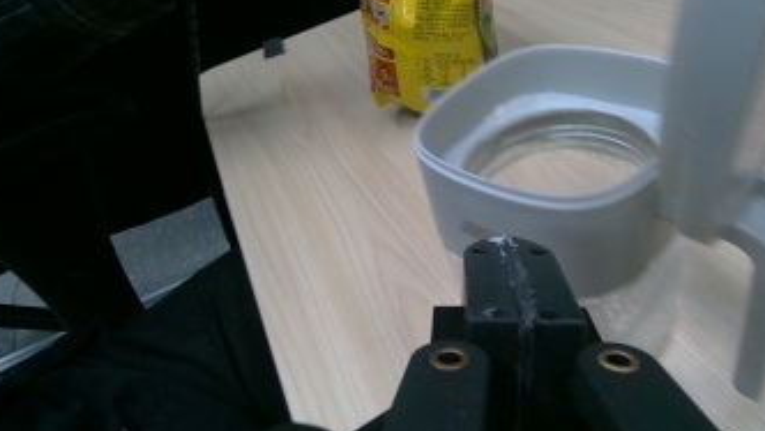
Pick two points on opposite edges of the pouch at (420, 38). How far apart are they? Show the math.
Actual span ≈ 8.5 cm
Endpoints: (367, 38), (494, 38)
Apparent span = 494 − 367 = 127 px
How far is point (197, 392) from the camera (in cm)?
32.3
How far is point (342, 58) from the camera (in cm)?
47.0
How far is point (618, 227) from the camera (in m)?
0.121
